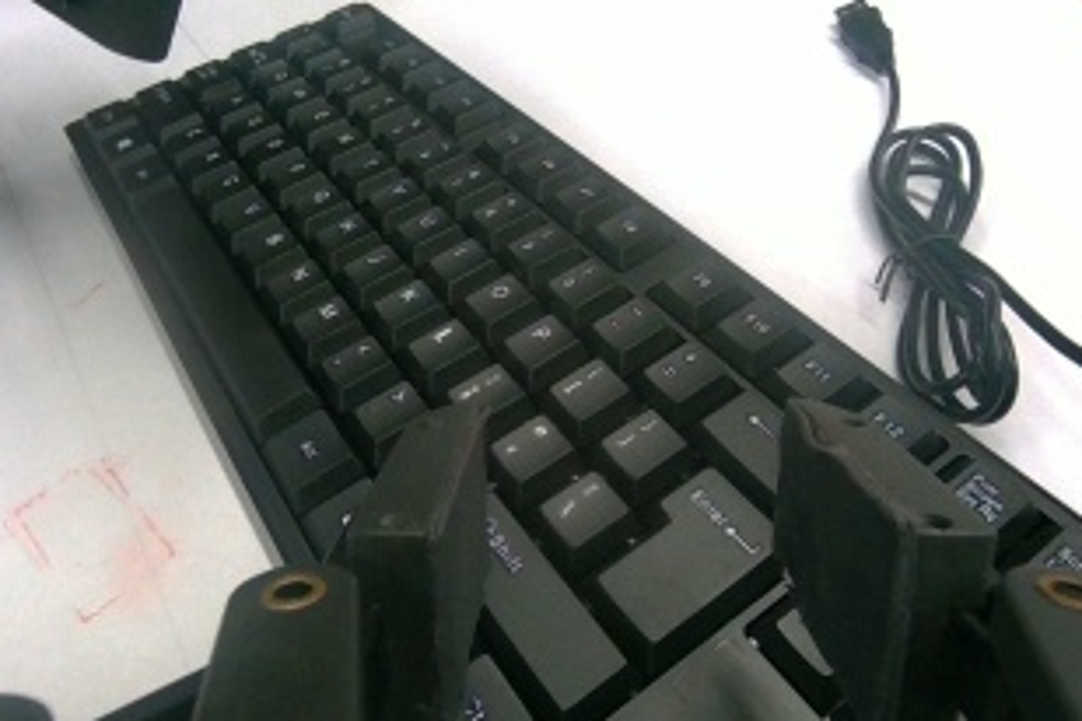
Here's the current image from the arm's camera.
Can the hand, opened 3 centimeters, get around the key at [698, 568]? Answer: Yes
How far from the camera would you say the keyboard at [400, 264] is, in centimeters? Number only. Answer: 20.2
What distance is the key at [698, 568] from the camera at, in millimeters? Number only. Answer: 140
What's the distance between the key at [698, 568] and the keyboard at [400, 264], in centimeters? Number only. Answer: 11.4
